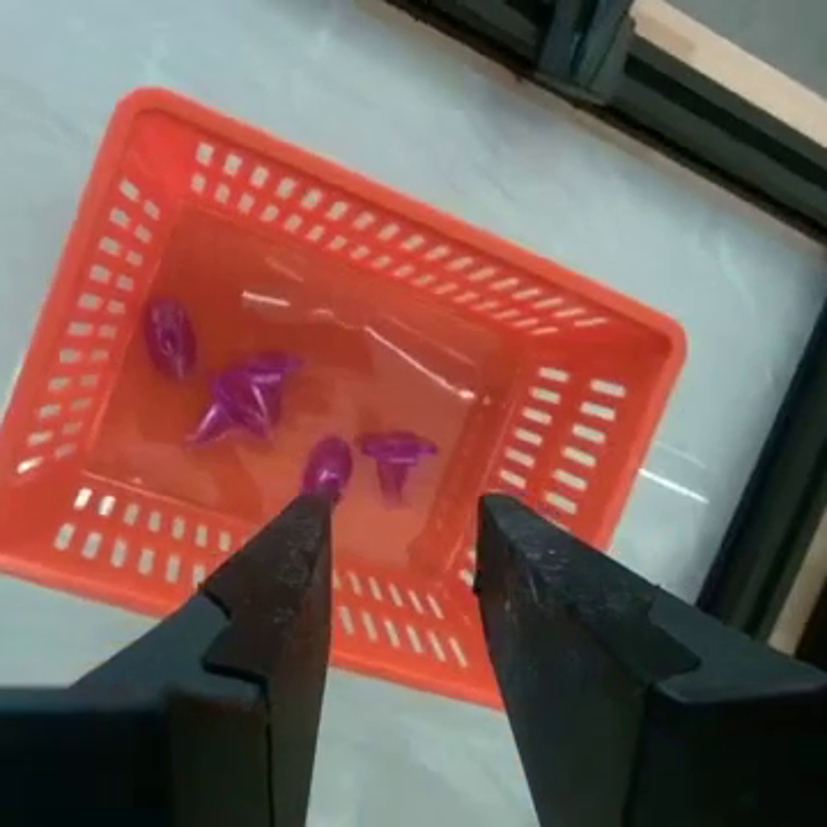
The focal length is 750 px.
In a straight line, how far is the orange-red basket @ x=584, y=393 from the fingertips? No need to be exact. 13 centimeters.
